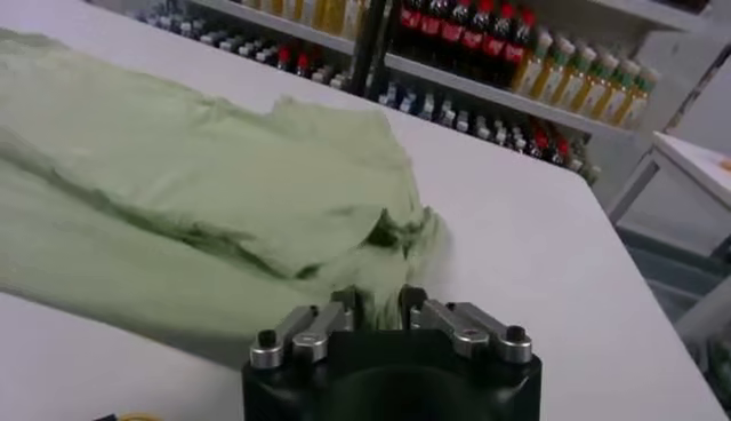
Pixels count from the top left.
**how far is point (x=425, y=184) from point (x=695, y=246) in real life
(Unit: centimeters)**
About 238.6 cm.

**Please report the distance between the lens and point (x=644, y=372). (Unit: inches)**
It's about 12.6 in away.

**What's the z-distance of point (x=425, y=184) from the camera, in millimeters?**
It's roughly 473 mm from the lens.

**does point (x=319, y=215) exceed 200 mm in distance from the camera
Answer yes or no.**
yes

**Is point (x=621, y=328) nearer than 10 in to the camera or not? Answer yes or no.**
no

